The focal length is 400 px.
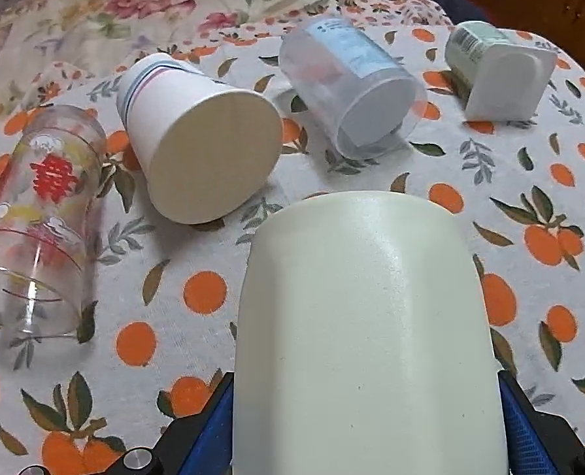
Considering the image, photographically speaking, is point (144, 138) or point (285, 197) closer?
point (144, 138)

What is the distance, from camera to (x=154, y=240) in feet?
0.659

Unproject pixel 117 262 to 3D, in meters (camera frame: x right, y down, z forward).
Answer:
(-0.091, 0.011, 0.195)

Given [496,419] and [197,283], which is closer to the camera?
[496,419]

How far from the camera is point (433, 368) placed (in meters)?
0.081

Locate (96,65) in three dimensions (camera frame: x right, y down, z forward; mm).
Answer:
(-429, -364, 727)

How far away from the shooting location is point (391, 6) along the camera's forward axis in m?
0.850

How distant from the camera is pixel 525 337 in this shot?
17.1 cm

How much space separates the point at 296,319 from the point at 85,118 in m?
0.175

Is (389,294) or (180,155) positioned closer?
(389,294)

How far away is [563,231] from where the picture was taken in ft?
0.670

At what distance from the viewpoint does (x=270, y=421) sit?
0.083m

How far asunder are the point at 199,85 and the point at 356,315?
0.129m

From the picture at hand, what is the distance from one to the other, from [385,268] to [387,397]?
30mm

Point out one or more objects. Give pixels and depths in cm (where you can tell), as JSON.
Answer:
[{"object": "cream-white cup", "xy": [370, 391], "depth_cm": 7.9}, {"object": "clear printed glass", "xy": [31, 221]}, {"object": "clear plastic cup", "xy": [357, 91]}, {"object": "striped paper cup", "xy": [194, 149], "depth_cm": 16.7}, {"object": "white square tub", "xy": [501, 71], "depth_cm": 22.0}]

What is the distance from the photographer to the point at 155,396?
0.161 m

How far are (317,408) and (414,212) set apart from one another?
5.5cm

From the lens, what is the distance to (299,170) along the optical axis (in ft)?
0.732
